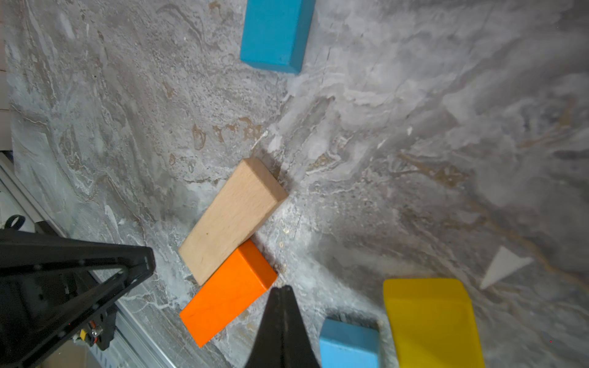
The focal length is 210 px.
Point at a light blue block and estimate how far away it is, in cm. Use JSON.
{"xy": [348, 343], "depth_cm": 10.0}
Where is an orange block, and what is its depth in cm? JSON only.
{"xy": [244, 276], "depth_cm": 12.2}
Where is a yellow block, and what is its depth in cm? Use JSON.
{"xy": [428, 305], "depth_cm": 8.1}
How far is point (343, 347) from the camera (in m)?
0.100
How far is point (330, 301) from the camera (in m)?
0.116
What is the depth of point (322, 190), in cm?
11.0
